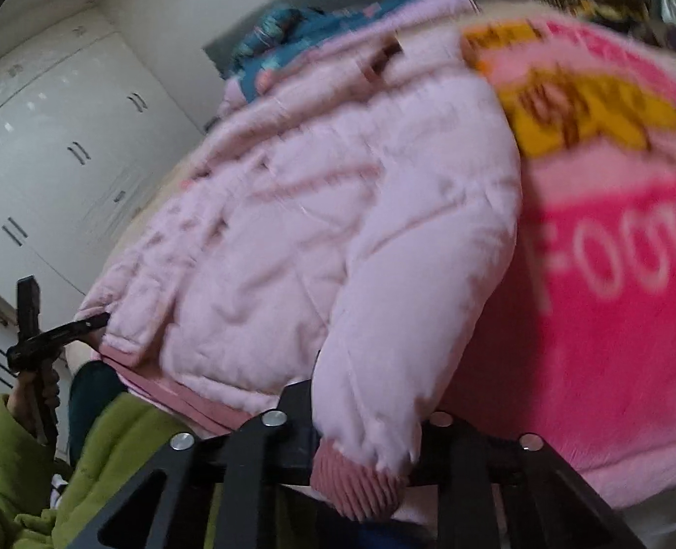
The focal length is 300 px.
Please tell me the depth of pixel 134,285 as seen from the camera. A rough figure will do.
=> ~36 cm.
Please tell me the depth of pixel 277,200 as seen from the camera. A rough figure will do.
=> ~25 cm.
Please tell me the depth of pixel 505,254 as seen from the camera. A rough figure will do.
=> ~10 cm.
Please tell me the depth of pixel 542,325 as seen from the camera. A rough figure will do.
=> ~12 cm.
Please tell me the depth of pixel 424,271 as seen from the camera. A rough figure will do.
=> ~9 cm.
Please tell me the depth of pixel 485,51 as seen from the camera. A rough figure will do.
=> ~38 cm.
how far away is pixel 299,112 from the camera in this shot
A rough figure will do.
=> ~37 cm.
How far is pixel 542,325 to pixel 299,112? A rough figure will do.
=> ~38 cm.
